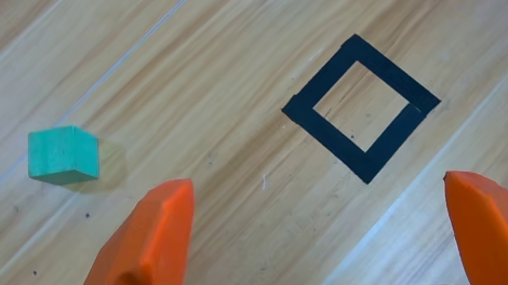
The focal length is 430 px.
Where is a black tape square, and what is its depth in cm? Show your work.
Position in the image: (368, 163)
Edges: (319, 70), (403, 142)
Apparent size = √((403 - 319)² + (142 - 70)²) = 111 px
Actual size ≈ 10.1 cm
Depth = focal length × actual size / apparent size = 430 × 10.1 / 111 = 39.1 cm
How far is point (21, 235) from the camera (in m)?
0.384
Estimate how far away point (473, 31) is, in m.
0.392
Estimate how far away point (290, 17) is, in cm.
40.9
